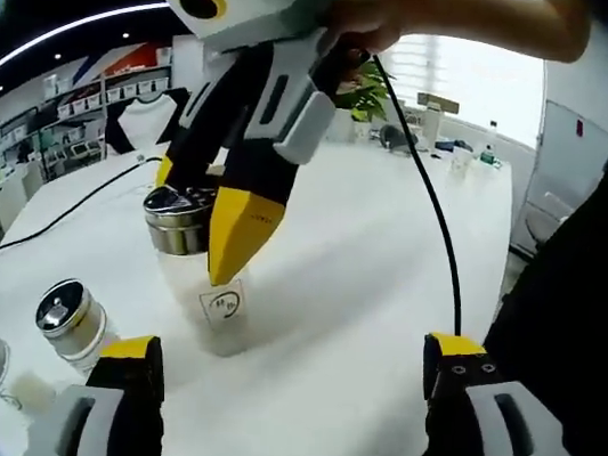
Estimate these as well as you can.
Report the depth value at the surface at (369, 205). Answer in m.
Approximately 0.389 m.

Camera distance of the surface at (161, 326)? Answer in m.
Maybe 0.169 m.

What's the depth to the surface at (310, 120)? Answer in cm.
It's about 9.0 cm away.

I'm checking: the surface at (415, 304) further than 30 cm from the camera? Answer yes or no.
no

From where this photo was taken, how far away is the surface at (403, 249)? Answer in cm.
28.7 cm or so.

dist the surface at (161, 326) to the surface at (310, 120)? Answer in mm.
Roughly 197 mm in a straight line.

